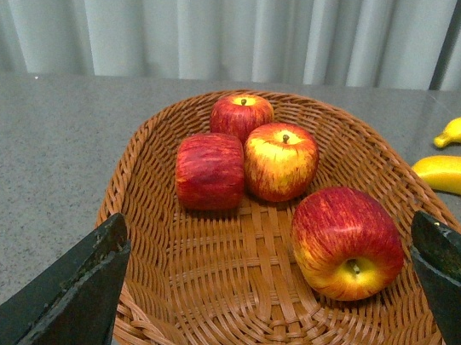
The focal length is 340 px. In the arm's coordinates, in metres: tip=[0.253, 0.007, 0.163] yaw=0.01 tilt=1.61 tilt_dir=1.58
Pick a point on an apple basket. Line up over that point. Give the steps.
Apple basket: pixel (214, 277)
Spot straight below the gripper: below the image
Offset right in the image ≈ -0.017 m
Offset up in the image ≈ 0.095 m
Image right, in the arm's axes = (cos(yaw), sin(yaw)) = (cos(0.01), sin(0.01)) = (1.000, 0.010)
Image up, in the arm's axes = (-sin(yaw), cos(yaw)) = (-0.010, 1.000)
Move = offset right × image right + offset up × image up = -0.017 × (1.000, 0.010) + 0.095 × (-0.010, 1.000) = (-0.018, 0.095) m
New position = tip + move = (0.253, 0.007) + (-0.018, 0.095) = (0.235, 0.102) m
Length of the move = √((-0.018)² + 0.095²) = 0.097 m
Lined up before moving (within 0.02 m)? 0.097 ≥ 0.02, so no
